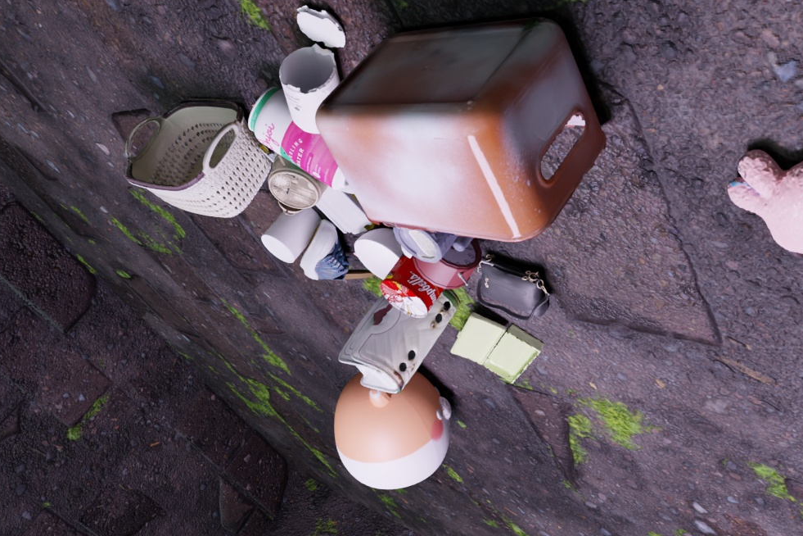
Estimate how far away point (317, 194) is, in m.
1.214
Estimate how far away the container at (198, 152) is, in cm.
127.2
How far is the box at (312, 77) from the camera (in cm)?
97.2
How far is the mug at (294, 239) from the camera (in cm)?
139.5
